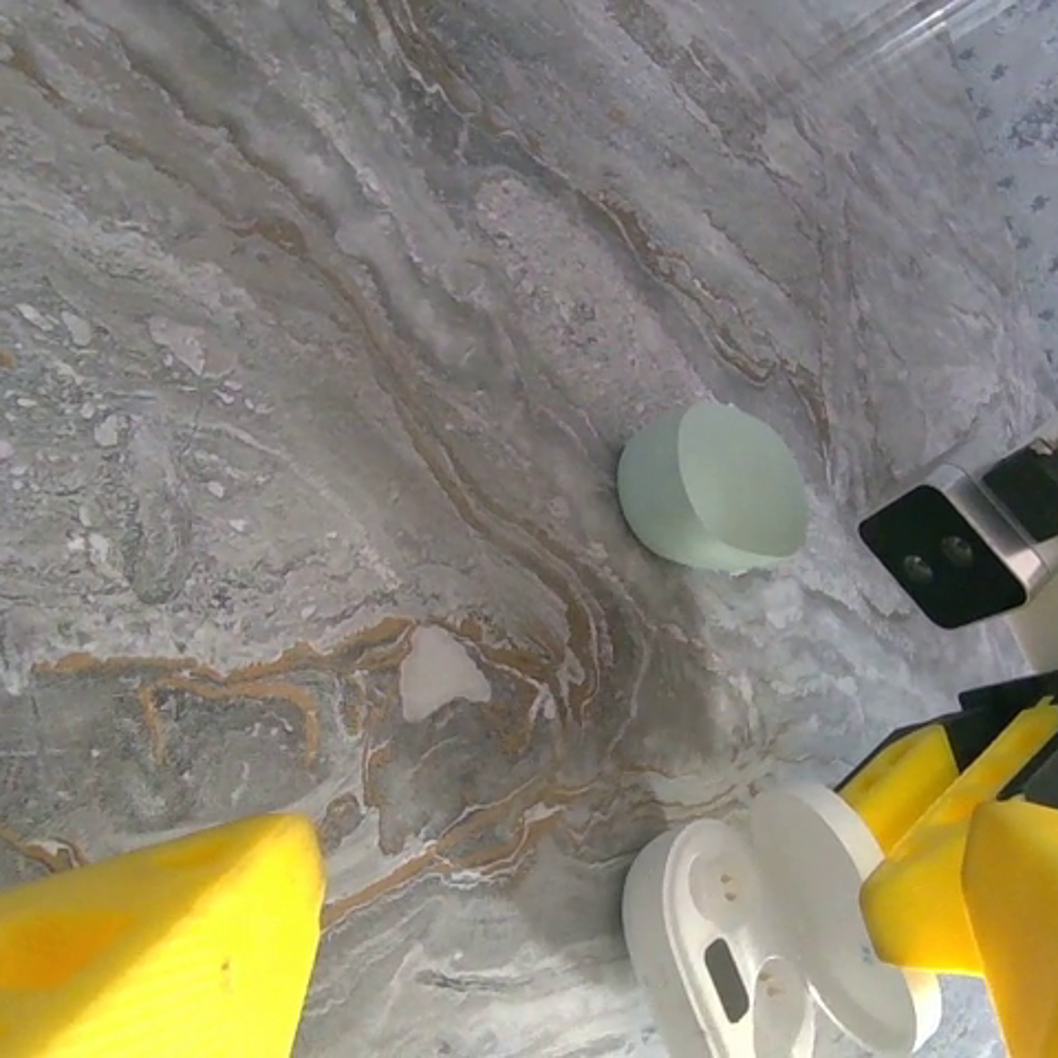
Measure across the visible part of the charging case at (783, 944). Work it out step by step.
True size ≈ 4.7 cm
Edge pixels: (649, 1000), (861, 913)
Size in the image = √((861 - 649)² + (1000 - 913)²) = 229 px
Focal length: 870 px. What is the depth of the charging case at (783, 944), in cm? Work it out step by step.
Distance from the camera = focal length × true size / size in the image = 870 × 4.7 / 229 = 17.9 cm
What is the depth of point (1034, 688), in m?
0.222
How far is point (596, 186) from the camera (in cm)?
25.2
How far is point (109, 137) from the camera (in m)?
0.146
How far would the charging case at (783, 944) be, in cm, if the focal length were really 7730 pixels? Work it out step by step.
Distance from the camera = focal length × true size / size in the image = 7730 × 4.7 / 229 = 158.7 cm
